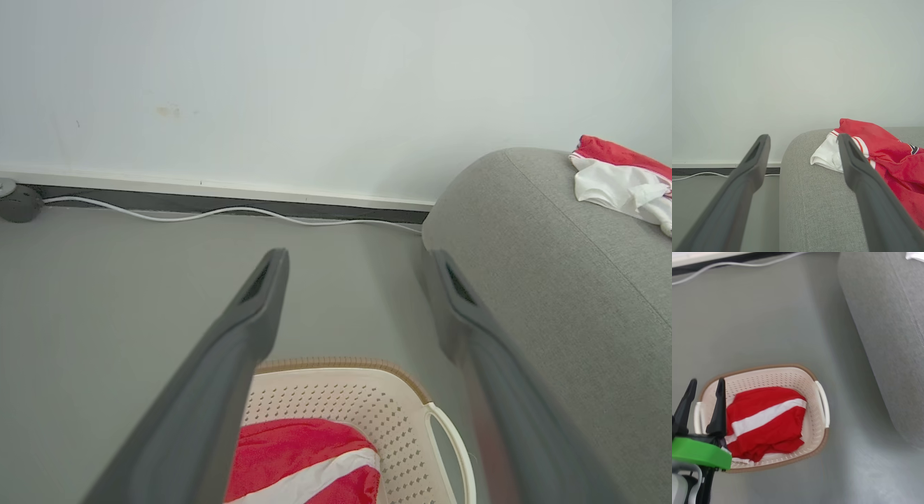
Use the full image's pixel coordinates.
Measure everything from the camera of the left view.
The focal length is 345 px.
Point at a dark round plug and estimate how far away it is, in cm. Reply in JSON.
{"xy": [18, 205], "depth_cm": 45.9}
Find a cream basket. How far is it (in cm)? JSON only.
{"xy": [352, 392], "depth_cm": 38.2}
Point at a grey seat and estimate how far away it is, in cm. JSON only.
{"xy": [598, 336], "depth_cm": 34.6}
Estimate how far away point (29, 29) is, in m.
0.36
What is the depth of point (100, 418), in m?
0.36
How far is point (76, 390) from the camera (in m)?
0.37
